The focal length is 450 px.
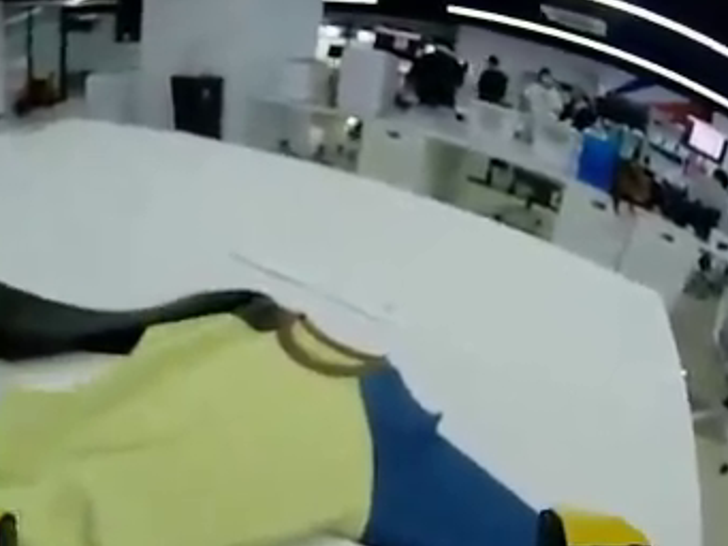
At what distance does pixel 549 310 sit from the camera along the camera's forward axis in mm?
714

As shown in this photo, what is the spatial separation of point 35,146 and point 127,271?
3.618 ft

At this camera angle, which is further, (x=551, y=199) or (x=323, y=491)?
(x=551, y=199)

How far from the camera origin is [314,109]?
2636 mm

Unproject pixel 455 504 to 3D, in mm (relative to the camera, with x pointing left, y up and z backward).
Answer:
(-84, -190, -341)

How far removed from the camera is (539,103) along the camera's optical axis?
5.148 metres

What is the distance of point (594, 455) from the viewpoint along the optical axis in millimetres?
428

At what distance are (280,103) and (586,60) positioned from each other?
476.7 centimetres

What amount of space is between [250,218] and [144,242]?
0.706ft

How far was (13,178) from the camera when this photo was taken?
2.935ft

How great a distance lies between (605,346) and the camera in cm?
64.9

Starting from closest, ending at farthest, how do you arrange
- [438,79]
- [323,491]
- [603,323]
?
[323,491]
[603,323]
[438,79]

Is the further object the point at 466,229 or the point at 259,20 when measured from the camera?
the point at 259,20

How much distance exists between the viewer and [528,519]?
336 millimetres

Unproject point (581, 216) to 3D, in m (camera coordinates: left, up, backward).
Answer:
(-1.114, 0.305, -2.107)

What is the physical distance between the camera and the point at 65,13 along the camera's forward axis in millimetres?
4423

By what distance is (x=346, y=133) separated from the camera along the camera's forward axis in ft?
10.445

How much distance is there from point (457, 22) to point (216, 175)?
601.2cm

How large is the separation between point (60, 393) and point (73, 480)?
0.367ft

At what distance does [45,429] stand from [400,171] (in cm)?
235.3

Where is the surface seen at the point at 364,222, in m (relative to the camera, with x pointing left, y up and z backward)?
(-0.001, 0.100, -0.899)

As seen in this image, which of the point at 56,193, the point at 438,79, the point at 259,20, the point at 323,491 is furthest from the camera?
the point at 438,79

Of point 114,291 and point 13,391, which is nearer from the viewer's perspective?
point 13,391
